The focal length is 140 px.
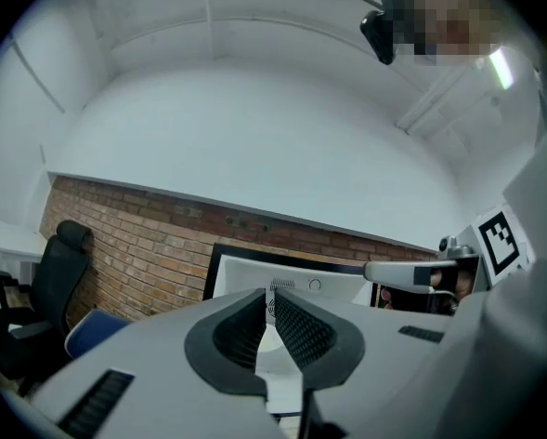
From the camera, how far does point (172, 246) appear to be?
630 mm

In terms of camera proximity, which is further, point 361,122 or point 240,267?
point 361,122

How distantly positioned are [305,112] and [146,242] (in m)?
1.303

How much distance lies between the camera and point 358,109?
1.011 m

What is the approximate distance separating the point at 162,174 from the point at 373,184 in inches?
47.86

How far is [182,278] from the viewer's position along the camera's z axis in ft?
1.965

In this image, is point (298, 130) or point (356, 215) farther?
point (298, 130)

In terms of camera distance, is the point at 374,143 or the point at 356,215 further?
the point at 374,143

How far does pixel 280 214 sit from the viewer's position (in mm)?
629

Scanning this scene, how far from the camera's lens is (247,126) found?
72.8 centimetres

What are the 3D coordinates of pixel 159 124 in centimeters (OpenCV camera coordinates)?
(-73.3, -62.0, 64.9)

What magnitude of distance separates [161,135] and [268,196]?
0.766m

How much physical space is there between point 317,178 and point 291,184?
0.513ft

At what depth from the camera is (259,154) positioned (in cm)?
68.9

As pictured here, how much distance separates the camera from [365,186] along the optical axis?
2.494 ft

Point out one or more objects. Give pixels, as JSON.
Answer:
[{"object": "fridge", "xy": [333, 282]}]

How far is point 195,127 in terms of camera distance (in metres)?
0.677

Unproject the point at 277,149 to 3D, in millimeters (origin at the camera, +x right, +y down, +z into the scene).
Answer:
(20, -381, 715)
